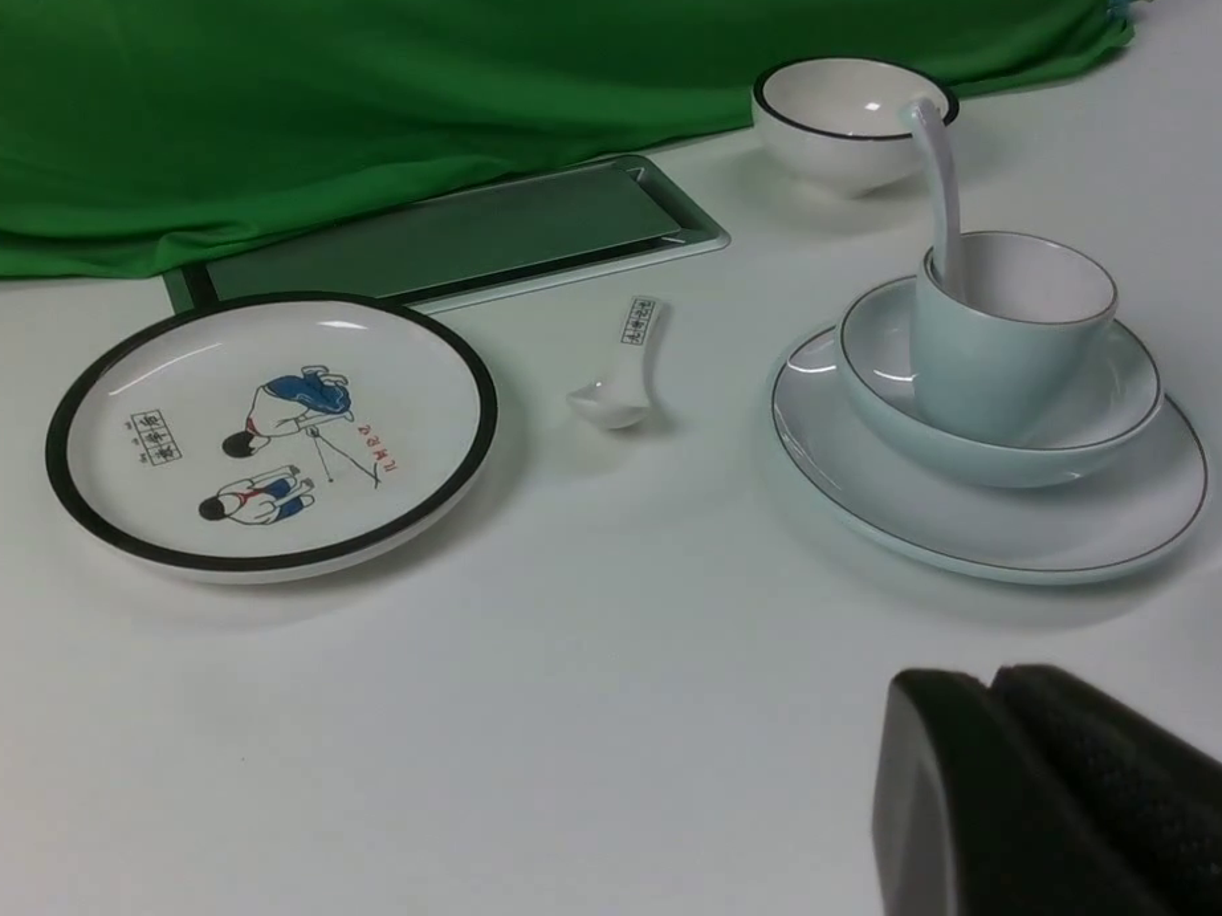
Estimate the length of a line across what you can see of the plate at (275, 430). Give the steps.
Physical size ≈ 18.6 cm
Edges: (48, 438), (492, 438)
Size in the image = 492 - 48 = 444 px
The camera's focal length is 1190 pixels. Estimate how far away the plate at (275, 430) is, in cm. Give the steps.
Depth = focal length · physical size / size in the image = 1190 · 18.6 / 444 = 49.9 cm
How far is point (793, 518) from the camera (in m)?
0.498
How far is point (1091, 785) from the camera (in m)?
0.097
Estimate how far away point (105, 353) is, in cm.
55.1
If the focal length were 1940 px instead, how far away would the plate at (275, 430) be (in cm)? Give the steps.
Depth = focal length · physical size / size in the image = 1940 · 18.6 / 444 = 81.3 cm
